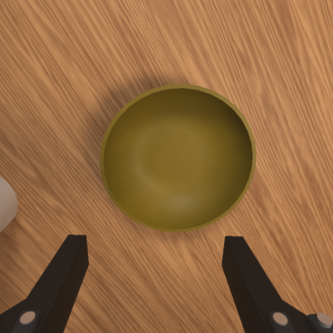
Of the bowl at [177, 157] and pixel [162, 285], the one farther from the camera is pixel [162, 285].
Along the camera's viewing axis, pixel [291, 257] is 28.2 cm out.
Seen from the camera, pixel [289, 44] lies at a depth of 20.6 cm.
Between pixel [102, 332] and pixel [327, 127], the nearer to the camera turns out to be pixel [327, 127].
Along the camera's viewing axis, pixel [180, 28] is 19.8 cm out.
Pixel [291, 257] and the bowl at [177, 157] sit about 17.6 cm from each other.
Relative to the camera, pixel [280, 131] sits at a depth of 23.1 cm.
